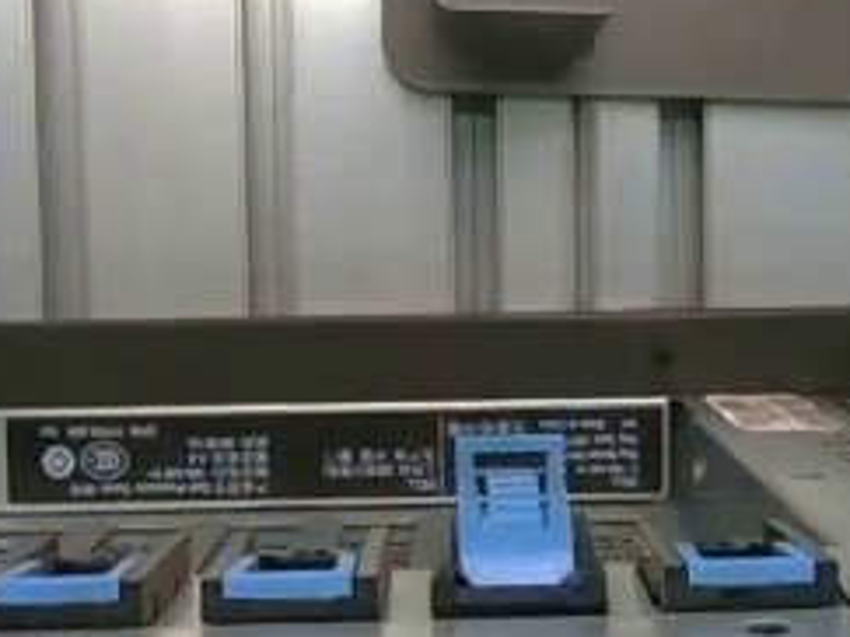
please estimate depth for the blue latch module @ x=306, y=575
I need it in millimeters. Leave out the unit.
124

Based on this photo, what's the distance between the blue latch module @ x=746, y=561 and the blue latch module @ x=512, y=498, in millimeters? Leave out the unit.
25

